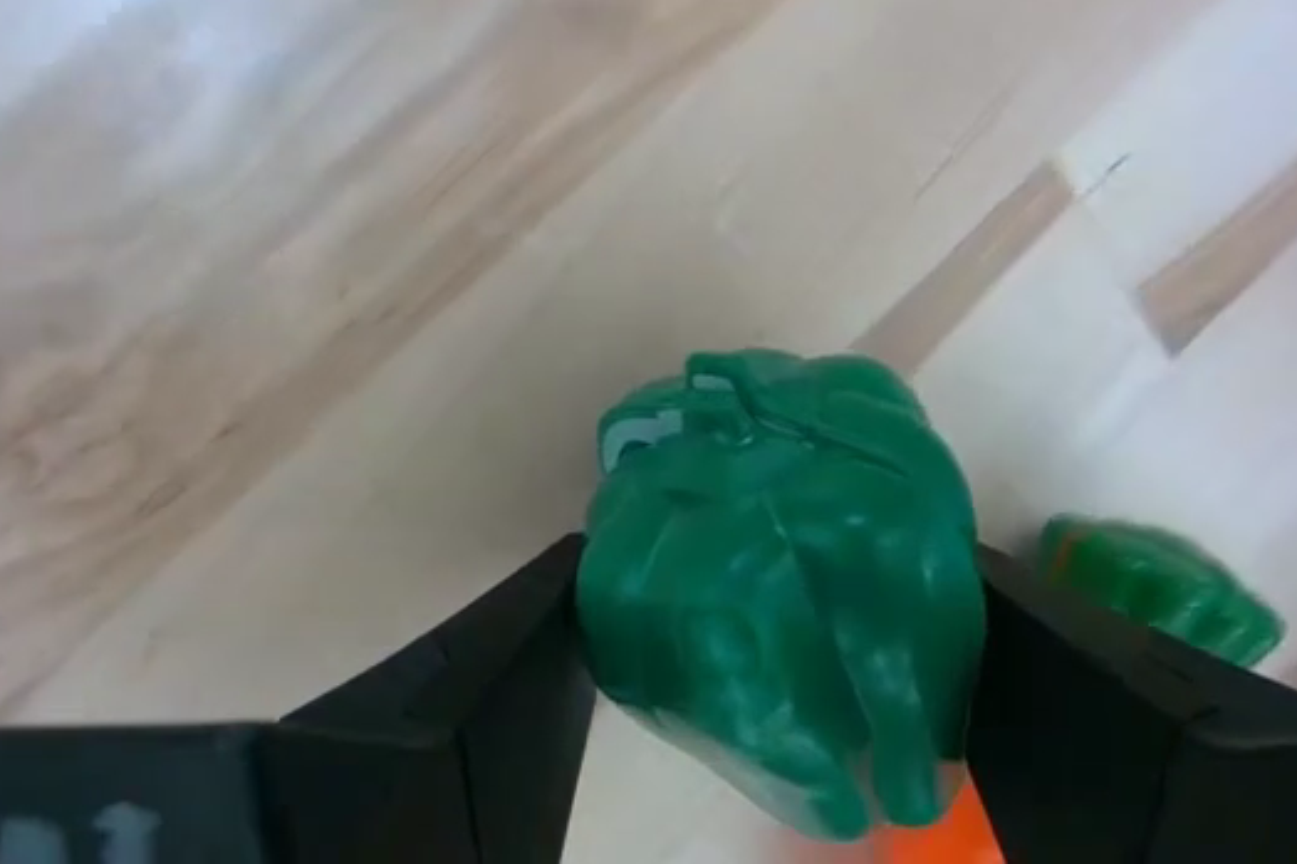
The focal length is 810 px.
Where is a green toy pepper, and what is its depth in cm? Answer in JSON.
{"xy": [780, 602], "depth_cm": 7.8}
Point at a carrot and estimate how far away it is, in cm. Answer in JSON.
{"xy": [1159, 590], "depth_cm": 10.7}
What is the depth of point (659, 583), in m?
0.081
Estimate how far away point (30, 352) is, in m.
0.094
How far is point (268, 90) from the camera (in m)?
0.094
